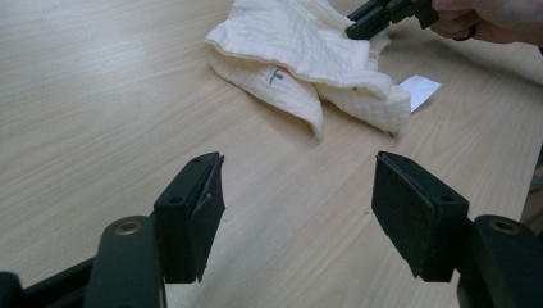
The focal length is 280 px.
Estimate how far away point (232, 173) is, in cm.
17.2
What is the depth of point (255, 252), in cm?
14.7
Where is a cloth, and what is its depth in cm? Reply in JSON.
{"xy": [282, 50], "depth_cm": 20.6}
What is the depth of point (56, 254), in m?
0.128
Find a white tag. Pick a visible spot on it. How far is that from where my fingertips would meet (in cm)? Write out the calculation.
Where the fingertips would meet: at (296, 170), depth ~ 11.2 cm
White tag: at (419, 86), depth ~ 26.0 cm
Forward = object depth - fingertip depth = 26.0 - 11.2 = 14.8 cm
Right of the fingertips ~ 13.0 cm
Down from the fingertips ~ -7.0 cm
Total distance = sqrt(forward**2 + right**2 + down**2) = sqrt(14.8**2 + 13.0**2 + (-7.0)**2) = 20.9 cm
